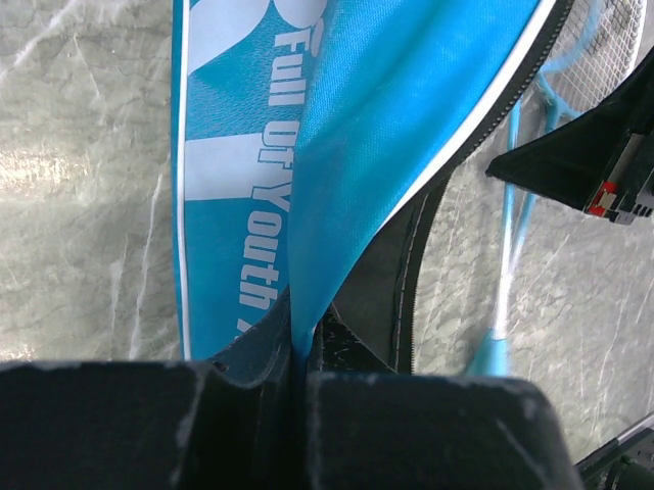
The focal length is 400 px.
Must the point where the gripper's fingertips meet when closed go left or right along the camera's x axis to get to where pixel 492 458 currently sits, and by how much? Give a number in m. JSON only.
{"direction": "right", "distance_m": 0.018}

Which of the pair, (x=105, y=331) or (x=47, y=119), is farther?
(x=105, y=331)

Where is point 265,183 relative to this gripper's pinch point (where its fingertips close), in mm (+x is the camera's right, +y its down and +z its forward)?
(-20, -45, 21)

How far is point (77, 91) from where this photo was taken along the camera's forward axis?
18.6 cm

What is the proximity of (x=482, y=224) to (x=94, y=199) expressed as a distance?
0.281 meters

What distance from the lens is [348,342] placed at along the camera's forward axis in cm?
9.2

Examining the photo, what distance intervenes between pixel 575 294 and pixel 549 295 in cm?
4.8

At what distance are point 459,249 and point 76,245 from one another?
263 millimetres

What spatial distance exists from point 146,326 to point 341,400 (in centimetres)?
20.5

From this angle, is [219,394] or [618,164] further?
[618,164]

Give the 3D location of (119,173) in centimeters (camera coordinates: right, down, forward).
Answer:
(-10.3, -3.7, 19.8)

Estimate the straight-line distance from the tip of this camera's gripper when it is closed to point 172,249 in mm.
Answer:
101

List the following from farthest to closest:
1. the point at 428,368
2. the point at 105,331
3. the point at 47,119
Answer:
the point at 428,368 > the point at 105,331 > the point at 47,119

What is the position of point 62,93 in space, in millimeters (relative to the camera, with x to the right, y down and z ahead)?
(-122, -72, 184)

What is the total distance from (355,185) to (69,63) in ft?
0.527

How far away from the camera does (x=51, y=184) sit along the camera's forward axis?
0.606 ft

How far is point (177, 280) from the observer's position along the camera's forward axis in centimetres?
19.9

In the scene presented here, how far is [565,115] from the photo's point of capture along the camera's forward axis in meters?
0.369

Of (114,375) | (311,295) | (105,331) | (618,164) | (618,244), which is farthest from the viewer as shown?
(618,244)

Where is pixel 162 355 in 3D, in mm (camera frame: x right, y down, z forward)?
(-89, 59, 217)

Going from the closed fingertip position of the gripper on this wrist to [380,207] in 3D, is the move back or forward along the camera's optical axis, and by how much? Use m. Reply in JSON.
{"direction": "back", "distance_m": 0.037}

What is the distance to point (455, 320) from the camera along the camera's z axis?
32.7 cm

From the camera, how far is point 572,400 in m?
0.431

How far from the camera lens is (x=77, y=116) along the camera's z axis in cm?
18.7

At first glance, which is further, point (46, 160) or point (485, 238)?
point (485, 238)

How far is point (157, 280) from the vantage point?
212 mm

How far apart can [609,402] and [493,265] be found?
290 mm
